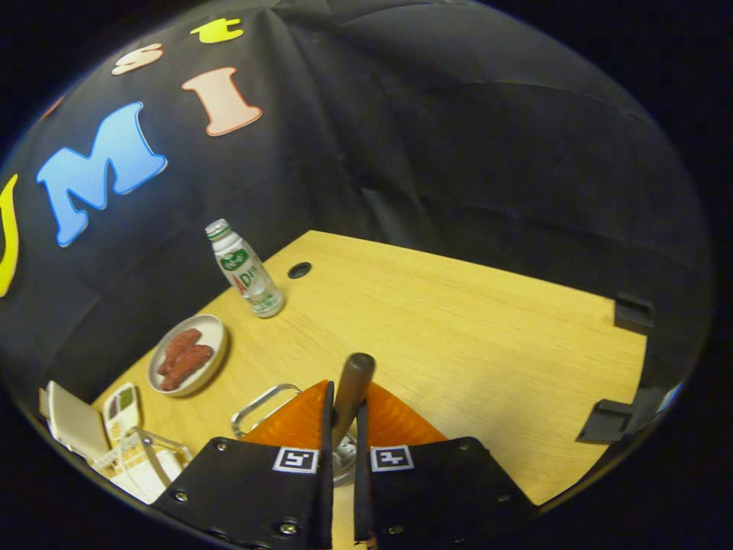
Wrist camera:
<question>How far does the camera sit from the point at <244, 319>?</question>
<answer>about 44.0 cm</answer>
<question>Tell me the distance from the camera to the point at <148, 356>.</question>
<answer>about 39.4 cm</answer>
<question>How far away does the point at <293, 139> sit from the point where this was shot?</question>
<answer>about 62.9 cm</answer>
